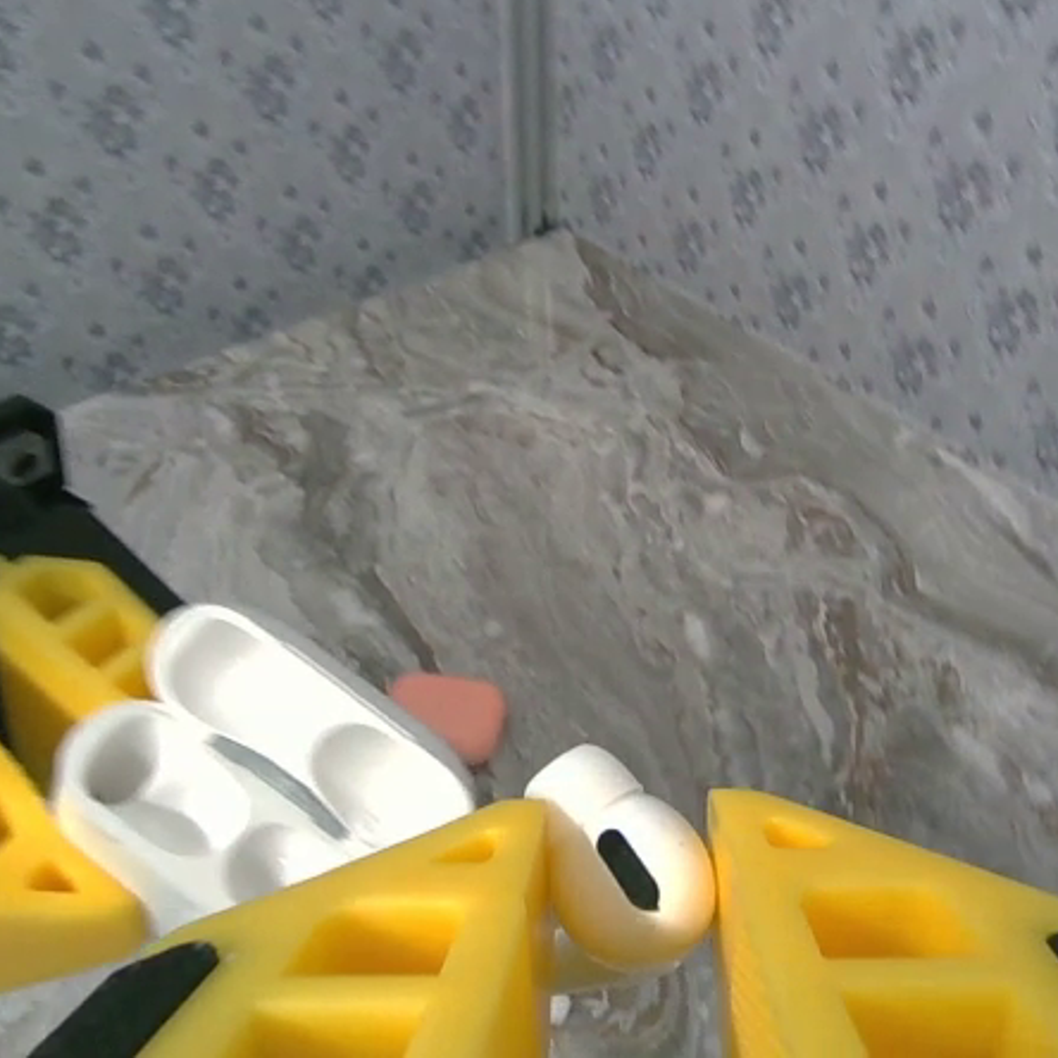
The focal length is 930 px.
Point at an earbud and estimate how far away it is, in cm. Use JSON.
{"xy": [630, 868], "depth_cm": 8.3}
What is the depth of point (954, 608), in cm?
54.4
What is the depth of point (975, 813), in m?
0.445
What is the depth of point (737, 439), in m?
0.659
